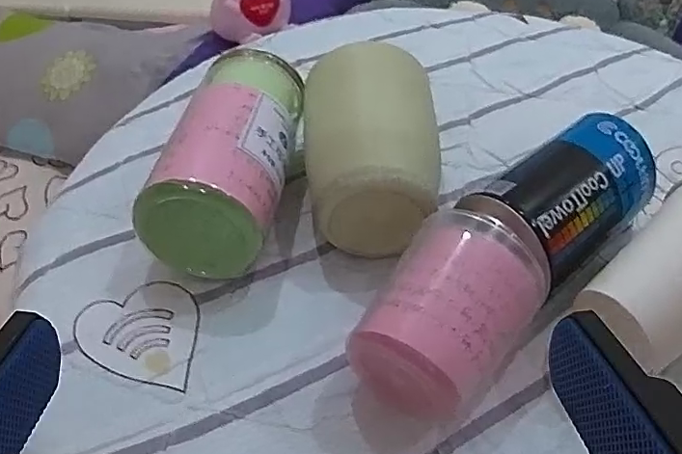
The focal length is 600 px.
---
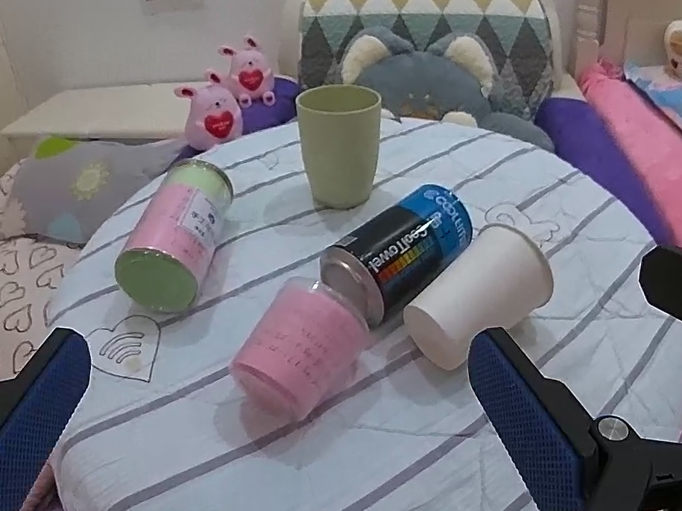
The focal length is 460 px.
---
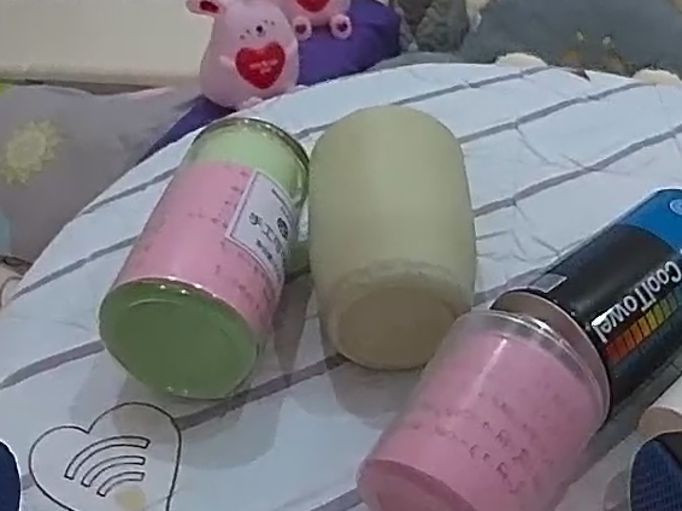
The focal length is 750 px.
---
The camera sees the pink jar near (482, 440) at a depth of 8.5 inches.
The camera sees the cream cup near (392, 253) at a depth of 11.5 inches.
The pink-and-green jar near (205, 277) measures 2.5 inches across.
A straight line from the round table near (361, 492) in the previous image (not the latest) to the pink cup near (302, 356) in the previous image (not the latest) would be 3.4 inches long.
